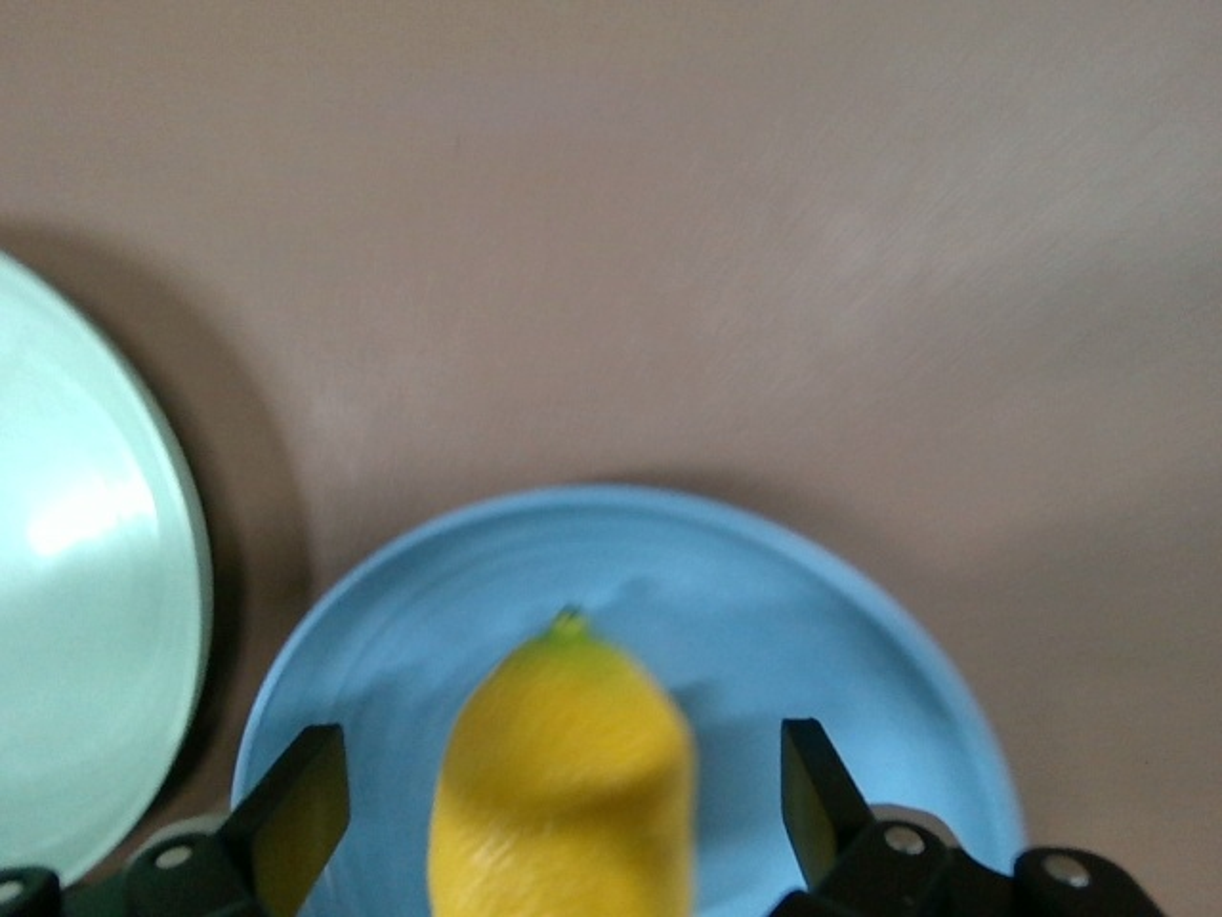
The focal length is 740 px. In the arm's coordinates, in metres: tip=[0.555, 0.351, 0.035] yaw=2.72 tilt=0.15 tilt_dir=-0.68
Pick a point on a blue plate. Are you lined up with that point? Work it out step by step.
Blue plate: at (802, 612)
Spot straight below the gripper: (566, 730)
Gap right in the image ≈ 0.053 m
Gap up in the image ≈ 0.021 m
Image right, in the arm's axes = (cos(yaw), sin(yaw)) = (cos(2.72), sin(2.72)) = (-0.912, 0.409)
Image up, in the arm's axes = (-sin(yaw), cos(yaw)) = (-0.409, -0.912)
Move = gap right × image right + gap up × image up = 0.053 × (-0.912, 0.409) + 0.021 × (-0.409, -0.912) = (-0.057, 0.003) m
New position = tip + move = (0.555, 0.351) + (-0.057, 0.003) = (0.498, 0.354) m
Length of the move = √((-0.057)² + 0.003²) = 0.057 m
Lined up (within 0.02 m)? 0.057 ≥ 0.02, so no
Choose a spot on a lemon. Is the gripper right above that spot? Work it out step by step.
Lemon: at (564, 784)
Spot straight below the gripper: (566, 730)
Gap right in the image ≈ 0.000 m
Gap up in the image ≈ -0.008 m
Image right, in the arm's axes = (cos(yaw), sin(yaw)) = (cos(2.72), sin(2.72)) = (-0.912, 0.409)
Image up, in the arm's axes = (-sin(yaw), cos(yaw)) = (-0.409, -0.912)
Move = gap right × image right + gap up × image up = 0.000 × (-0.912, 0.409) + (-0.008) × (-0.409, -0.912) = (0.003, 0.007) m
New position = tip + move = (0.555, 0.351) + (0.003, 0.007) = (0.558, 0.358) m
Length of the move = √(0.003² + 0.007²) = 0.008 m
Lined up (within 0.02 m)? 0.008 < 0.02, so yes
